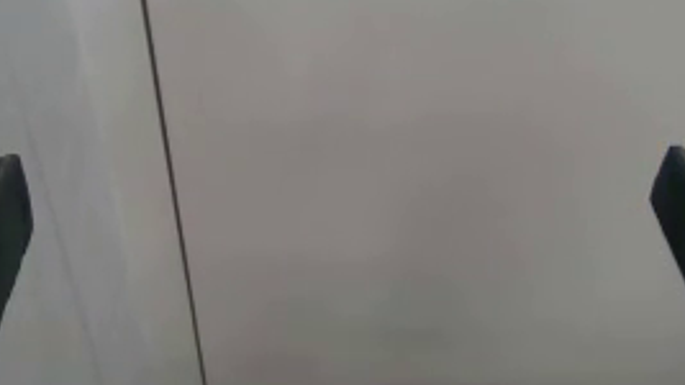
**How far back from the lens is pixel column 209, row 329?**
49.8 centimetres

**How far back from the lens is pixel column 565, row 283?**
49.2 centimetres

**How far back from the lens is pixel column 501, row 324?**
51.2 centimetres

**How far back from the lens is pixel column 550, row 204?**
45.1 centimetres

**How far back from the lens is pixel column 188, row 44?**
37.7 centimetres

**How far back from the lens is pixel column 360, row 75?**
39.1 centimetres

